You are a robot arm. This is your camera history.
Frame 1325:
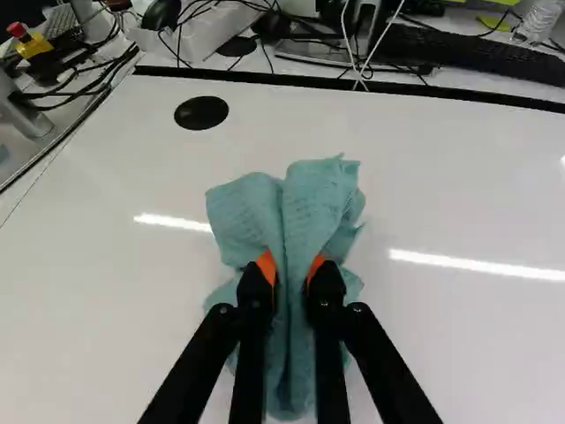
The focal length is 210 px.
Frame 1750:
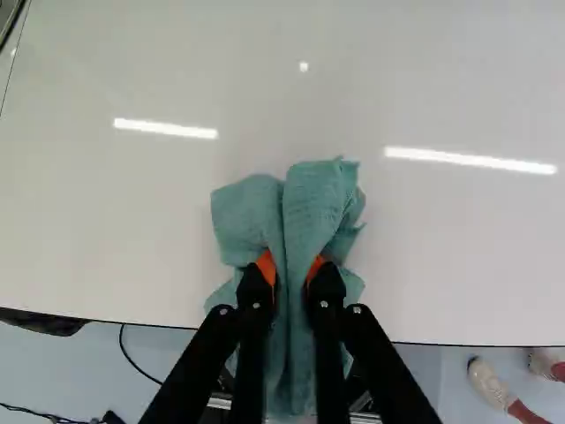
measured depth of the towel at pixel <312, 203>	15.8 centimeters
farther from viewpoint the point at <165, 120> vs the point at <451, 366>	the point at <451, 366>
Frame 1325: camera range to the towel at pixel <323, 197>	16.1 centimeters
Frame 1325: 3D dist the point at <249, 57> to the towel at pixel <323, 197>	41.7 centimeters
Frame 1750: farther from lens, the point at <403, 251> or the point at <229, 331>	the point at <403, 251>
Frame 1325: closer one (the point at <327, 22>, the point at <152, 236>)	the point at <152, 236>
